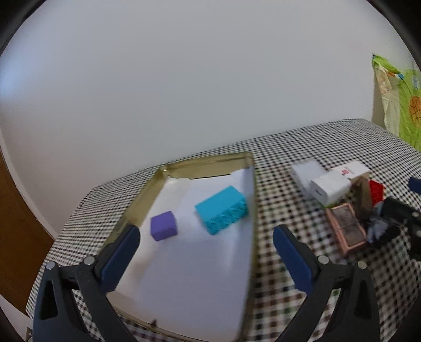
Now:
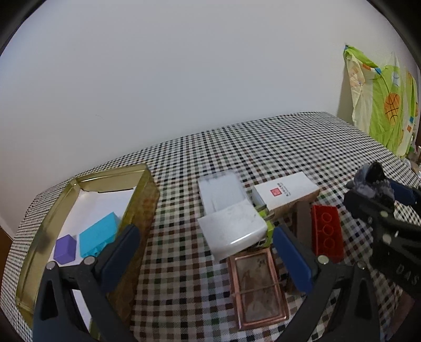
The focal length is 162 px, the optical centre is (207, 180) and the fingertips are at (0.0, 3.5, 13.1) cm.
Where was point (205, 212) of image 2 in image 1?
[302, 186]
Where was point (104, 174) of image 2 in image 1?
[202, 161]
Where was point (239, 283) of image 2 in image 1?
[338, 222]
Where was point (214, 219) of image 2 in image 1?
[322, 179]
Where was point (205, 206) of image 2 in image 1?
[301, 181]
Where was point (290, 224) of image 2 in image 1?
[354, 193]
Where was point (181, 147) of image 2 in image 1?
[257, 145]
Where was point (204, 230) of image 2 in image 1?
[319, 184]
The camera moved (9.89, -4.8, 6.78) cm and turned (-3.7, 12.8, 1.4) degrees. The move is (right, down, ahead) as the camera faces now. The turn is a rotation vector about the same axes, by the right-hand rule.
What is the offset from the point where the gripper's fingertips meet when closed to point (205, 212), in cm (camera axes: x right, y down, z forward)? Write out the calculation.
Same point in image 1: (302, 186)
Lens distortion: too large to triangulate
Estimated depth ≈ 18.2 cm
Right of the camera = (x − centre x) × depth ÷ focal length = (205 − 207) × 18.2 ÷ 162 = -0.2 cm
Down from the camera = (y − centre y) × depth ÷ focal length = (212 − 180) × 18.2 ÷ 162 = 3.6 cm
From the fingertips = (right, down, depth) − fingertips = (-0.2, 3.6, 18.2) − (0.0, 3.5, 13.1) = (-0.2, 0.1, 5.1) cm
If I closed now, would that point be between the fingertips? no
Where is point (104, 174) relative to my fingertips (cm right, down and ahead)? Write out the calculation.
Same point in image 1: (202, 161)
Lens distortion: too large to triangulate
Estimated depth ≈ 24.1 cm
Right of the camera ≈ -18.1 cm
Down from the camera ≈ -1.2 cm
From the fingertips = (right, down, depth) − fingertips = (-18.1, -1.2, 24.1) − (0.0, 3.5, 13.1) = (-18.1, -4.7, 11.0) cm
If I closed now, would that point be between the fingertips? no
